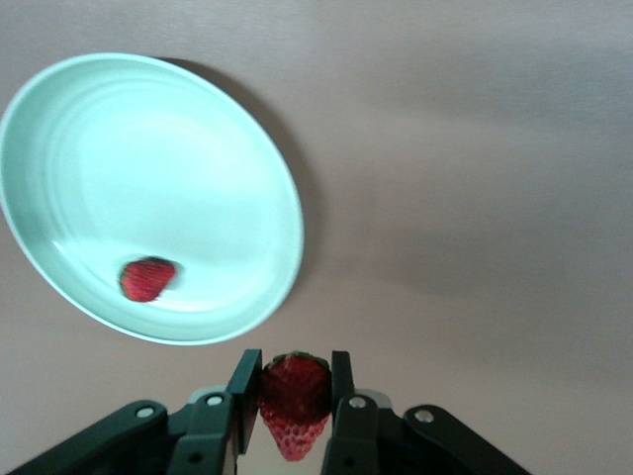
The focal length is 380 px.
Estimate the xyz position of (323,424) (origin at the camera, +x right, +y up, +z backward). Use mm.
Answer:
(2, -67, -141)

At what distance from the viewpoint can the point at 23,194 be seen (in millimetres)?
254

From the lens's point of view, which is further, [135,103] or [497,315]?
[497,315]

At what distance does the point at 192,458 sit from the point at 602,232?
0.873 ft

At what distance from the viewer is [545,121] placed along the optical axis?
217mm

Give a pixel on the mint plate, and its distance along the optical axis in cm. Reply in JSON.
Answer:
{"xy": [149, 147], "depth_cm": 24.6}

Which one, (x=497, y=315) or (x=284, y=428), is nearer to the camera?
(x=284, y=428)

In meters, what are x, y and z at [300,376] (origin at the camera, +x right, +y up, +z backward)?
(-0.007, -0.049, -0.138)

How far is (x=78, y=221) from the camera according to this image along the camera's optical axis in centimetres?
27.4

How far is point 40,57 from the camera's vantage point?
231mm

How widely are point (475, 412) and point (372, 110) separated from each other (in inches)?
10.30

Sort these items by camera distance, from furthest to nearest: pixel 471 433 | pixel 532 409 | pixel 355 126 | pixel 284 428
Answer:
pixel 532 409 > pixel 355 126 > pixel 284 428 > pixel 471 433

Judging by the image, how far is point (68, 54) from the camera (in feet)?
0.752

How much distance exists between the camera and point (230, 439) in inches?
3.83

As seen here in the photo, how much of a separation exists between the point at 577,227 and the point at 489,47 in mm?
125

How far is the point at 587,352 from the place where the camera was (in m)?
0.283

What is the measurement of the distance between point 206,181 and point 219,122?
0.041 m

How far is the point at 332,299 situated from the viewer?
0.286m
